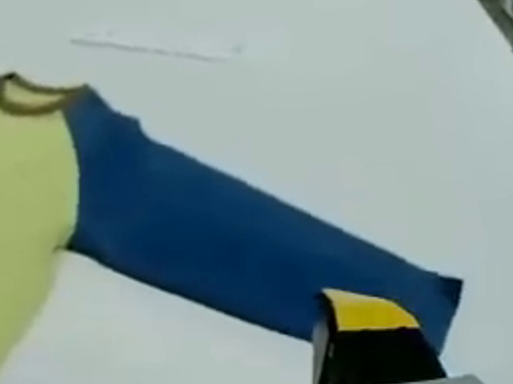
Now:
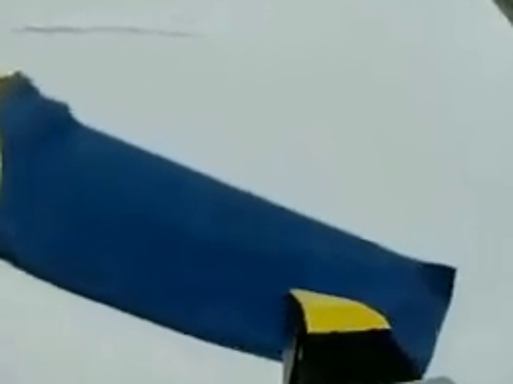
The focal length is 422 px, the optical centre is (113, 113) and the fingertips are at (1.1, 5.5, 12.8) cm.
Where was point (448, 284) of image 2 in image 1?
[456, 294]
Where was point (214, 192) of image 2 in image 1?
[265, 204]
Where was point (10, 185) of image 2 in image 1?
[90, 191]
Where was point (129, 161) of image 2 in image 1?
[196, 175]
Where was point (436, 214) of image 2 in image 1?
[447, 235]
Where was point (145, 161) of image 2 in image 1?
[210, 176]
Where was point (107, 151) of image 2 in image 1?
[177, 165]
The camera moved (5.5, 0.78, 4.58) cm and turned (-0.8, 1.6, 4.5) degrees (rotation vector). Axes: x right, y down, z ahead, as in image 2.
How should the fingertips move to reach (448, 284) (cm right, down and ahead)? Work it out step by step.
Same point in image 1: (456, 294)
Lens distortion: too large to triangulate
Estimated depth ≈ 18.2 cm
Right of the camera ≈ 20.8 cm
Down from the camera ≈ 10.6 cm
From the fingertips = (right, down, depth) - fingertips = (20.8, 10.6, 18.2) - (1.1, 5.5, 12.8) = (19.7, 5.1, 5.4) cm
If I closed now, would that point be between the fingertips? no
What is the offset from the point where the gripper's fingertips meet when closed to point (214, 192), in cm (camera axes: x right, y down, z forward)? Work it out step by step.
Same point in image 1: (265, 204)
Lens distortion: too large to triangulate
Estimated depth ≈ 29.0 cm
Right of the camera ≈ 7.2 cm
Down from the camera ≈ 5.6 cm
From the fingertips = (right, down, depth) - fingertips = (7.2, 5.6, 29.0) - (1.1, 5.5, 12.8) = (6.1, 0.1, 16.2) cm
If I closed now, would that point be between the fingertips? no
